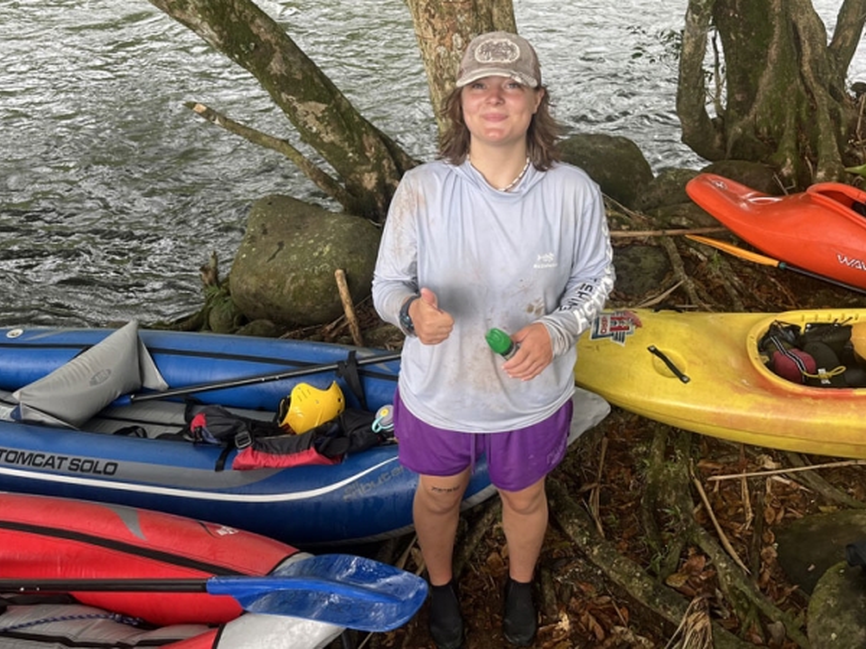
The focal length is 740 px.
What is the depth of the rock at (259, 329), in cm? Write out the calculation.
Edges: (237, 329), (282, 333)
Physical size ≈ 29.1 cm
Size in the image = √((282 − 237)² + (333 − 329)²) = 45 px
Distance = focal length × physical size / size in the image = 740 × 29.1 / 45 = 478.5 cm
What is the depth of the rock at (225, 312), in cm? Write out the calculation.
Edges: (225, 295), (225, 333)
Physical size ≈ 26.7 cm
Size in the image = 333 − 295 = 38 px
Distance = focal length × physical size / size in the image = 740 × 26.7 / 38 = 519.9 cm
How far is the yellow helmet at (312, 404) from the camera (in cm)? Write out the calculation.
Edges: (286, 409), (344, 408)
Physical size ≈ 25.8 cm
Size in the image = √((344 − 286)² + (409 − 408)²) = 58 px
Distance = focal length × physical size / size in the image = 740 × 25.8 / 58 = 329.2 cm
